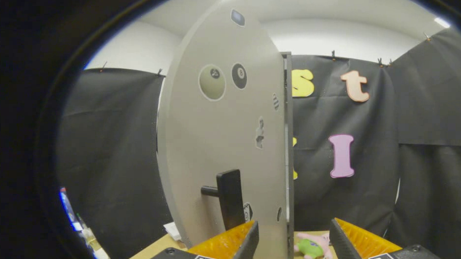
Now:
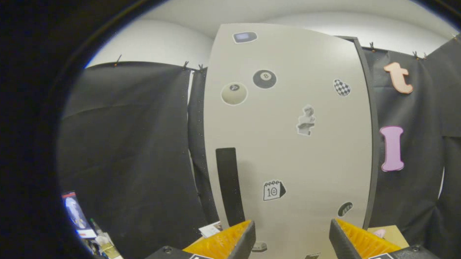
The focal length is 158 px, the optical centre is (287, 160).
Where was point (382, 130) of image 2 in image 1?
[331, 139]
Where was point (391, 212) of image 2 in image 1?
[343, 217]
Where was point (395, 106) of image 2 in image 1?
[347, 115]
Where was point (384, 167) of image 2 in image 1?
[332, 174]
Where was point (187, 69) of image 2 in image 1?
[160, 76]
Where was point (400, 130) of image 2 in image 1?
[349, 138]
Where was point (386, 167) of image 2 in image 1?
[335, 174]
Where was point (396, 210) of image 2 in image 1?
[349, 215]
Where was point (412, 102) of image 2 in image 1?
[367, 110]
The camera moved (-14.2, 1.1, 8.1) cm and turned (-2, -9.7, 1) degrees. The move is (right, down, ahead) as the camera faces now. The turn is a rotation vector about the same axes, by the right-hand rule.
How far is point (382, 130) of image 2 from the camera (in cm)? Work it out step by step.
Same point in image 1: (331, 139)
Lens distortion: too large to triangulate
Depth ≈ 79.7 cm
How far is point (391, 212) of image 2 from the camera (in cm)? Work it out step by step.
Same point in image 1: (343, 217)
Lens distortion: too large to triangulate
Depth ≈ 83.1 cm
